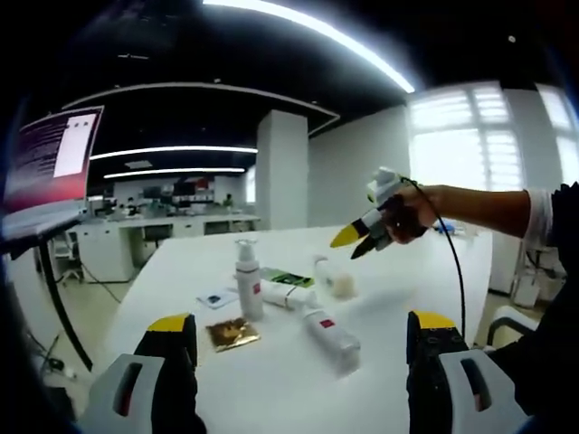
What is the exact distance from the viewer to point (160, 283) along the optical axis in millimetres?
352

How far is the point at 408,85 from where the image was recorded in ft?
5.313

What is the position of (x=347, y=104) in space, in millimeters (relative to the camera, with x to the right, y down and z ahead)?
(841, -2113, 2683)

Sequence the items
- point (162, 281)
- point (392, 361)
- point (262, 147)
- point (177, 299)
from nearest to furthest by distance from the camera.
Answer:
point (392, 361), point (177, 299), point (162, 281), point (262, 147)

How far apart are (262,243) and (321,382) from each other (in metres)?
0.720

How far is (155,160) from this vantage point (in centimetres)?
407.7

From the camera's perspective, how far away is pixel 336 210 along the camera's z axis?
3561 mm

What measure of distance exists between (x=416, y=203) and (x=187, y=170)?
5.929m

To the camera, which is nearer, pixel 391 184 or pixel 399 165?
pixel 391 184

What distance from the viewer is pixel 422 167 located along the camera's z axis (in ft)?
6.790

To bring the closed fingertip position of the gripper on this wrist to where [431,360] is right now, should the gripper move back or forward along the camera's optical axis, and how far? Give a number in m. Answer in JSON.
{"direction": "back", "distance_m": 0.074}

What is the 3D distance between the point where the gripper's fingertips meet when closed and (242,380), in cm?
12.2

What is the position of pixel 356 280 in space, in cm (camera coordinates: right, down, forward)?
(13.7, 12.2, 42.2)

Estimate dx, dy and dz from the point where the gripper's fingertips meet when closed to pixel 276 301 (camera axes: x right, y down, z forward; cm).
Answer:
(-3.5, 7.4, 18.5)

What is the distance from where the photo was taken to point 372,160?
9.081 ft

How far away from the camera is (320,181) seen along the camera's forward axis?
12.948 feet

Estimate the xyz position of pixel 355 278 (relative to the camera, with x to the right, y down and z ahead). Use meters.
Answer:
(0.137, 0.119, 0.430)

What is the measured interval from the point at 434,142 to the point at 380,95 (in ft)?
3.748

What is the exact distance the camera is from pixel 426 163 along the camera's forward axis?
201.5 cm

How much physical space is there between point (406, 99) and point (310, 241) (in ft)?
9.097

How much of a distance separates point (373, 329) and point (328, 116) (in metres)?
3.814

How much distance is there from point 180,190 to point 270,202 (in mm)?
3146

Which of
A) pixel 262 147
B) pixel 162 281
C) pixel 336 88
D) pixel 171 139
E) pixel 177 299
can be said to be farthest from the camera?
pixel 171 139

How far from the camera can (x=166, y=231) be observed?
253.8 cm

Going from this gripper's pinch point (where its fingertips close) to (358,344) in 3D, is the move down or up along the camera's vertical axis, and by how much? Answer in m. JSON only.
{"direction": "down", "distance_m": 0.076}

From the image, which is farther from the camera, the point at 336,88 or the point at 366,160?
the point at 366,160

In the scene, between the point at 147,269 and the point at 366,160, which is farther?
the point at 366,160
